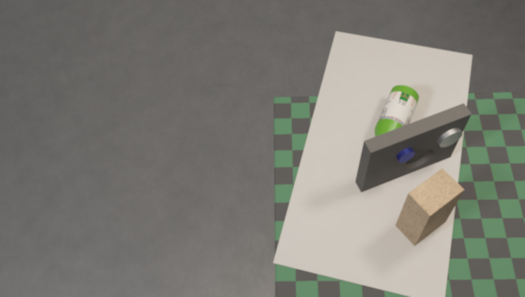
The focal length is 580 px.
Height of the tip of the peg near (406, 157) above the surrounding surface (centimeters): 0.8 cm
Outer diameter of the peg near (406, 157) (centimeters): 2.7 cm
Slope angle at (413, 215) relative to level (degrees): 90 degrees
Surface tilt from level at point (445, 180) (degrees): 0 degrees
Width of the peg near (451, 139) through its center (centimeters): 3.8 cm
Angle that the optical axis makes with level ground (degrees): 59 degrees
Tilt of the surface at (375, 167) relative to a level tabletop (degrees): 90 degrees
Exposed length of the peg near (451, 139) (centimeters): 0.7 cm
